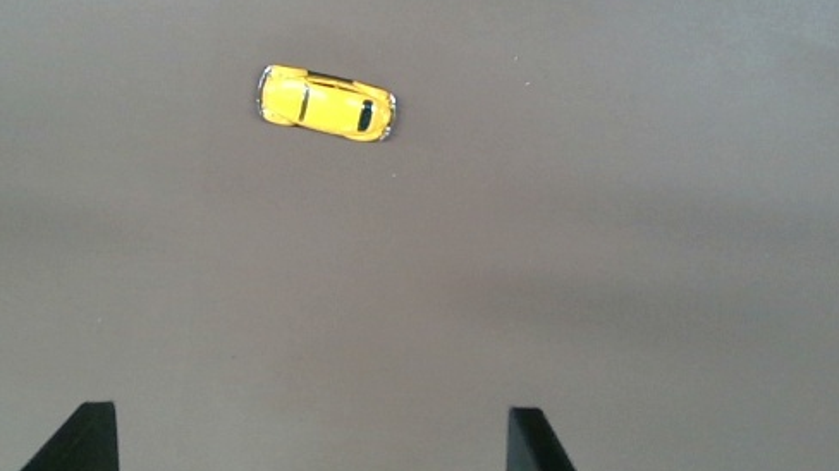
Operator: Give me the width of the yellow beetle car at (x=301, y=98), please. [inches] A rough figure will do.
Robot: 2
